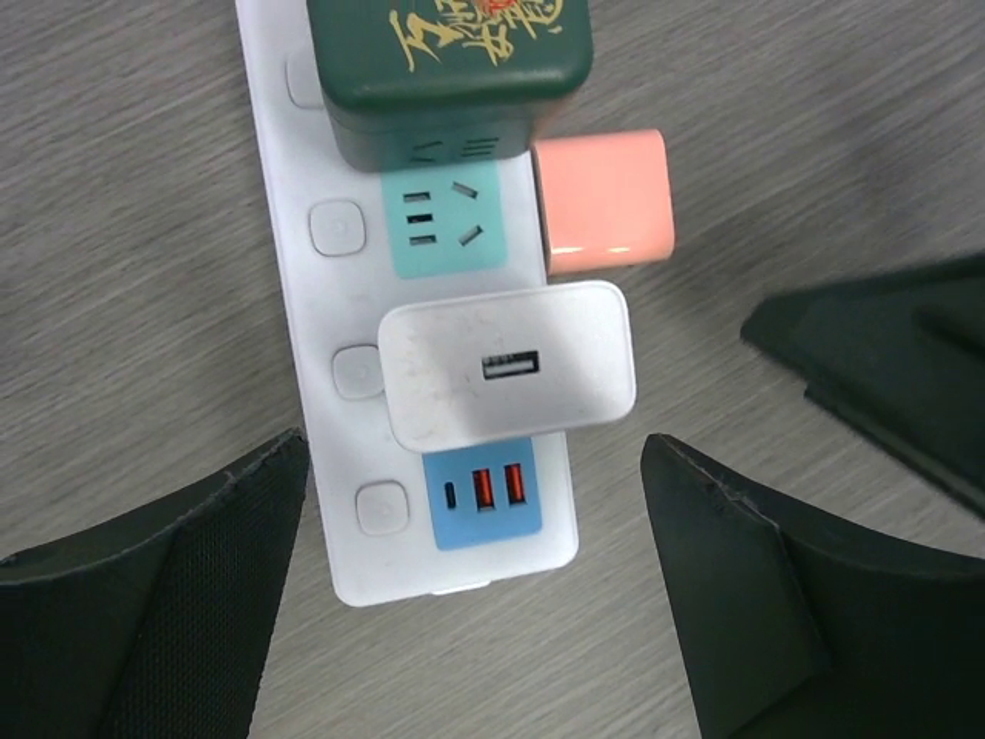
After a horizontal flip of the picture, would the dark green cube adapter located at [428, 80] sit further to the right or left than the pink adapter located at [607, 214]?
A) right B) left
A) right
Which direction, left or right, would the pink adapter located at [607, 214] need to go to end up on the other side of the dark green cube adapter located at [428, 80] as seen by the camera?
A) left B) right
A) left
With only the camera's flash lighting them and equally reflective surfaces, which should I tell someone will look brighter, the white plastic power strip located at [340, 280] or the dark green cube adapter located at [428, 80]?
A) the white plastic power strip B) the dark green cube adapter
B) the dark green cube adapter
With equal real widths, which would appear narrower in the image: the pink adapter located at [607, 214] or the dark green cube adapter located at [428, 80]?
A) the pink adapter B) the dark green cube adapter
A) the pink adapter
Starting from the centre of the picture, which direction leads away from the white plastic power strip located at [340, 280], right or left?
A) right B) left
A) right
